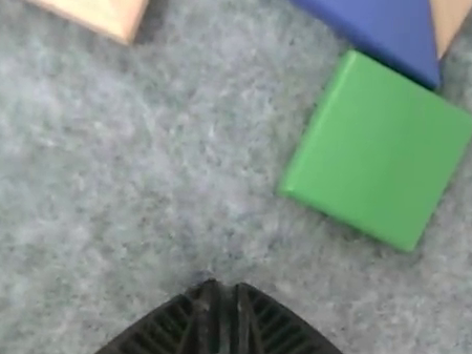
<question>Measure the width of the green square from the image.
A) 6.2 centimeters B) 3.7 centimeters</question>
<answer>B</answer>
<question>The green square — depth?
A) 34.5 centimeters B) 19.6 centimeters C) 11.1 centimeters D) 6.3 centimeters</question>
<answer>C</answer>
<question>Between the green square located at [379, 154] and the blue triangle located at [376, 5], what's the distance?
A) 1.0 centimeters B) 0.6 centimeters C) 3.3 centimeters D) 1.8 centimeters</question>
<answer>C</answer>
